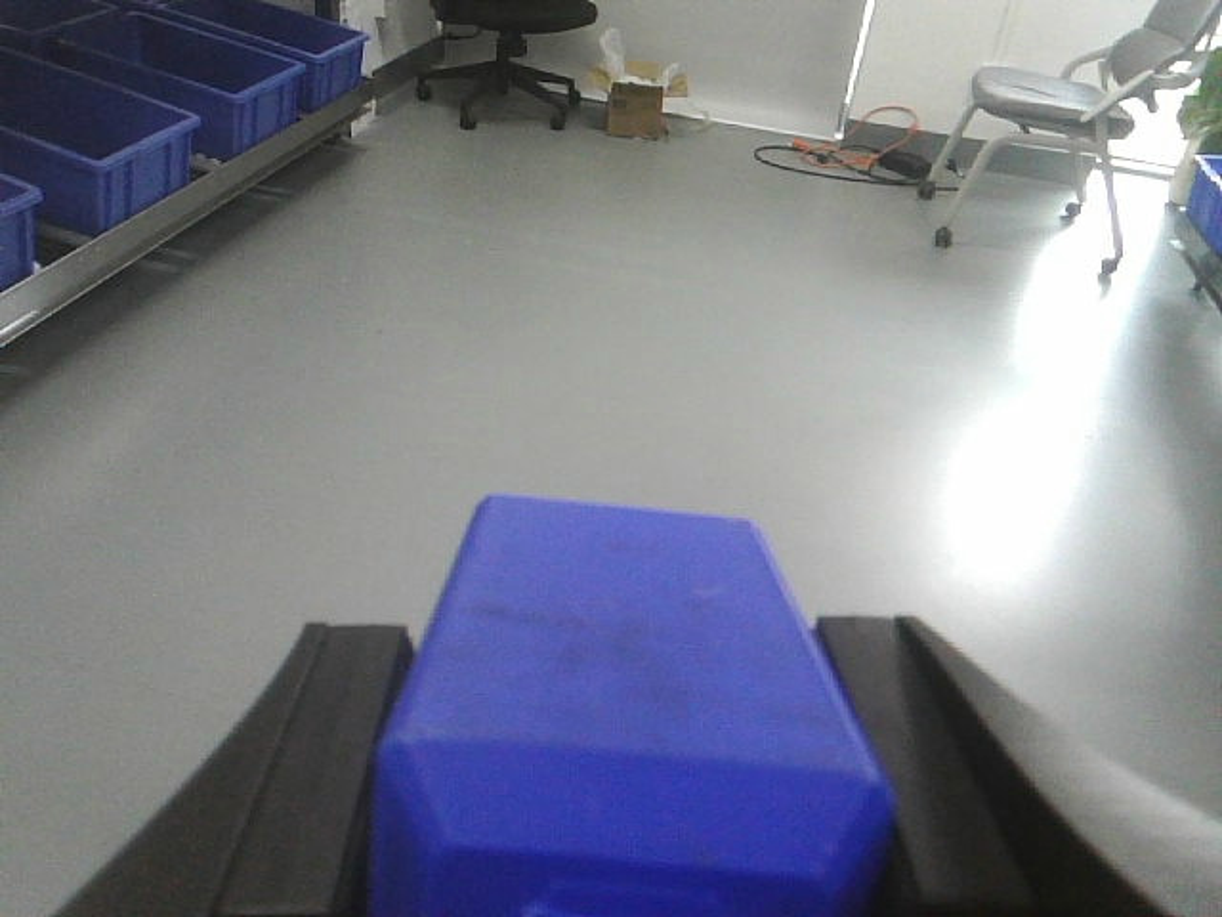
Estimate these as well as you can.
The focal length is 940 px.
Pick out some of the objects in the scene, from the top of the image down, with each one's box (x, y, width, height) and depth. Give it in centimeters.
gray chair: [918, 0, 304, 277], 254.1 cm
blue plastic bin: [151, 0, 218, 111], 257.9 cm
blue plastic bin: [50, 13, 254, 147], 220.3 cm
blue plastic bin: [0, 50, 199, 185], 208.6 cm
brown cardboard box: [594, 61, 93, 78], 338.5 cm
orange cable: [790, 105, 130, 67], 345.2 cm
blue plastic bin: [1188, 155, 34, 97], 238.7 cm
blue plastic bin: [370, 497, 524, 420], 8.6 cm

